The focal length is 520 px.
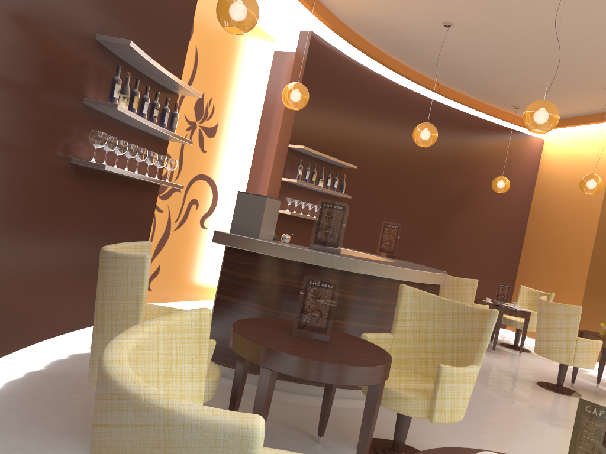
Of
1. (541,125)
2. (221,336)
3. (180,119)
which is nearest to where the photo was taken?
(221,336)

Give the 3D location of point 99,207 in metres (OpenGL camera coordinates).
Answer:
(-1.60, 0.15, -4.11)

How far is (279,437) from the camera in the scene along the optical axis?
3.13m

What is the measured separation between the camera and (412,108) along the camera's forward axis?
865 centimetres

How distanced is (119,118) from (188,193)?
8.11 ft

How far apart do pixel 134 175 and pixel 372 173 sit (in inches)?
193

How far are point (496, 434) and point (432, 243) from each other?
5.41 m

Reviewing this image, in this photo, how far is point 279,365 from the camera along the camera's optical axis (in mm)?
2417

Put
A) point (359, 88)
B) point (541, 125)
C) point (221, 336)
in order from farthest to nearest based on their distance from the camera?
point (359, 88) > point (541, 125) > point (221, 336)

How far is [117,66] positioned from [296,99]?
224 cm

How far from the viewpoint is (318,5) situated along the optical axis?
6414 millimetres

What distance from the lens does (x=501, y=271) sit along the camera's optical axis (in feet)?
32.5

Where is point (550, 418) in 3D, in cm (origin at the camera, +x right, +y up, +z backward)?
(225, -174, -477)

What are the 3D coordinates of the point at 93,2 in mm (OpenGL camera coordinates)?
(-1388, 1494, -3482)

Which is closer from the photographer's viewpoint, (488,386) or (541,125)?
(541,125)

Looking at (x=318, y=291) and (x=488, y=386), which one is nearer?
(x=318, y=291)

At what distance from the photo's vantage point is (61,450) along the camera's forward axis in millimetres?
2485

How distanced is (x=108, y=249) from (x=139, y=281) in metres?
0.32

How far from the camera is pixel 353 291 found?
13.3ft

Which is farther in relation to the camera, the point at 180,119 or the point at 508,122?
the point at 508,122

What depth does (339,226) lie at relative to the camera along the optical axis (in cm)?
419

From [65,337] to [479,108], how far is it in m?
7.61

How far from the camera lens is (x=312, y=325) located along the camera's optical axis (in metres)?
2.84
